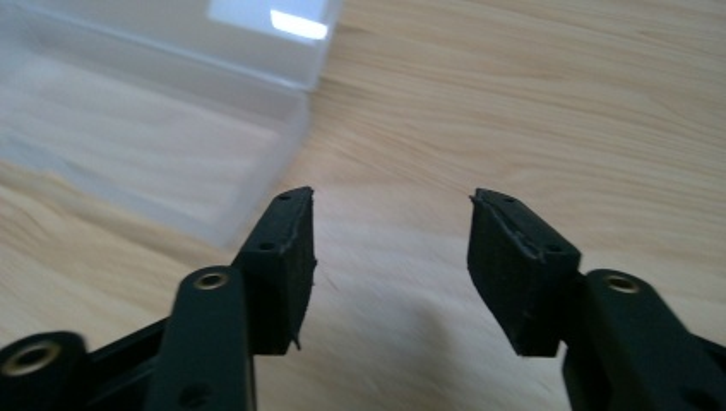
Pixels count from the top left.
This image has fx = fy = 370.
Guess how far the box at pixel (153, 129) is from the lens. 17.2cm.
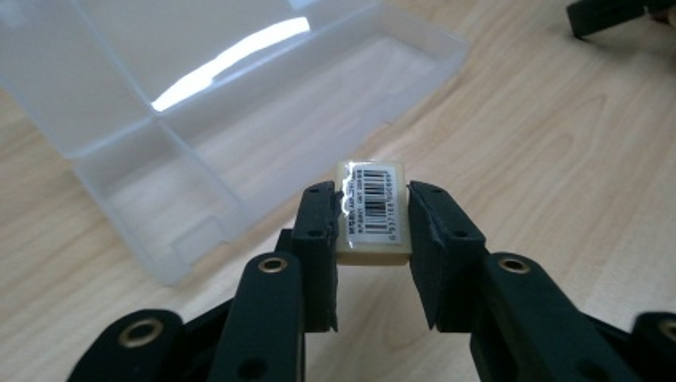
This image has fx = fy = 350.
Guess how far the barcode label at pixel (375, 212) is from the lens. 10.2cm.
